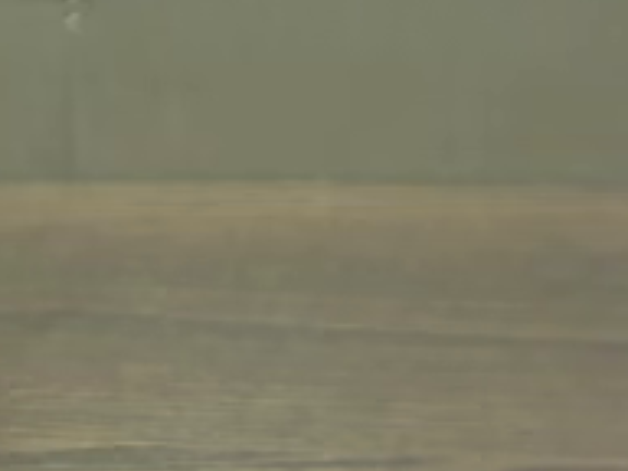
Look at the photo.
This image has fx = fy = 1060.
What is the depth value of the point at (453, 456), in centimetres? 41.7 cm
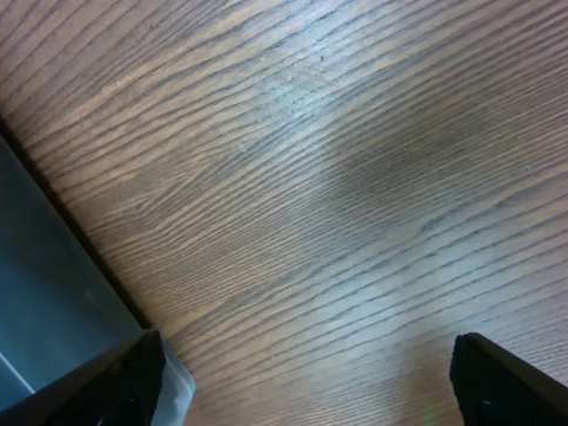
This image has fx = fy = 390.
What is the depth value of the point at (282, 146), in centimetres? 23.7 cm
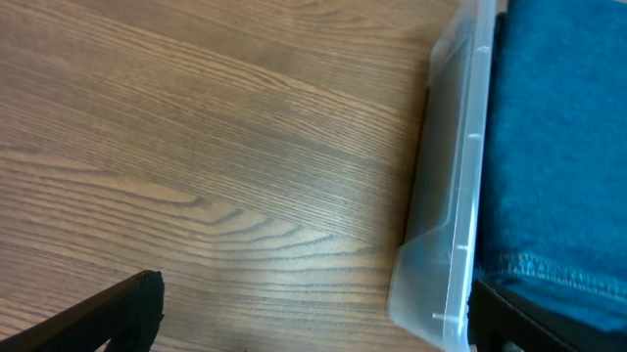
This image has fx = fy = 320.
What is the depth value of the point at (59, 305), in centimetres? 25.5 cm
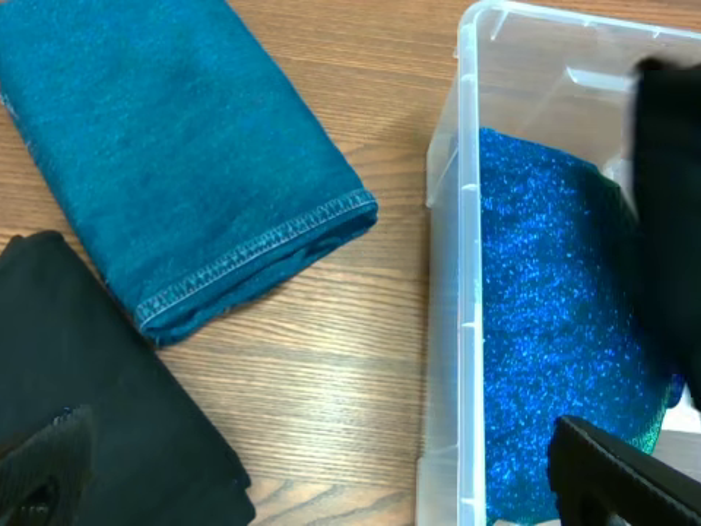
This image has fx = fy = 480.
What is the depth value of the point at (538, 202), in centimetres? 36.9 cm
